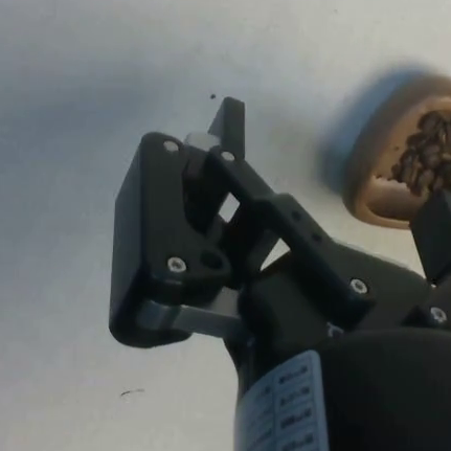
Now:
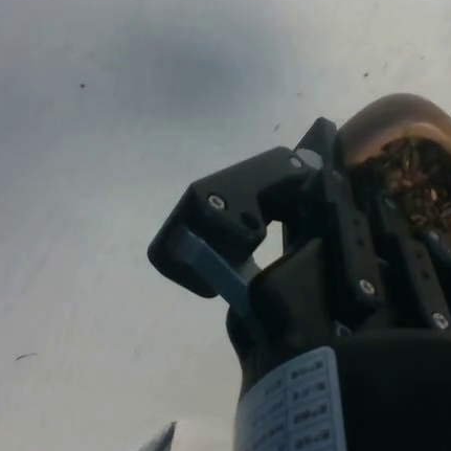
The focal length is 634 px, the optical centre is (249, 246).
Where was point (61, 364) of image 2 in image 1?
[167, 403]
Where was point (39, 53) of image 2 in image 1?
[165, 57]
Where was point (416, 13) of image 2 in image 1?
out of view
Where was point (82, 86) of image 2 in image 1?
[212, 96]
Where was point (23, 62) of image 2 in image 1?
[146, 67]
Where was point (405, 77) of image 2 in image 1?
out of view
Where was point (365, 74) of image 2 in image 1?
out of view
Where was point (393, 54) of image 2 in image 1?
out of view
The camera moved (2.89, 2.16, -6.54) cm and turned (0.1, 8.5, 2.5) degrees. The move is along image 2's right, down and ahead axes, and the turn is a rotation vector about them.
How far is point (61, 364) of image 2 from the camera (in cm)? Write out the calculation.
Same point in image 1: (167, 403)
Lens distortion: small
With the camera's turn undone = (167, 403) rotated by (-0.1, -8.5, -2.5) degrees = (76, 415)
Shift in y = 415 − 364 = 51 px
Pixels from centre = 415 − 246 = 169 px
Depth = (focal length × move down − pixels from centre × move ahead) ÷ shift = (634 × 2.16 − 169 × (-6.54)) ÷ 51 = (1369.44 − (-1105.26)) ÷ 51 = 2474.7 ÷ 51 = 48.5 cm
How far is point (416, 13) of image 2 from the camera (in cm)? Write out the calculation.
Same point in image 1: out of view, so can't triangulate
Depth by eye ≈ 35.9 cm
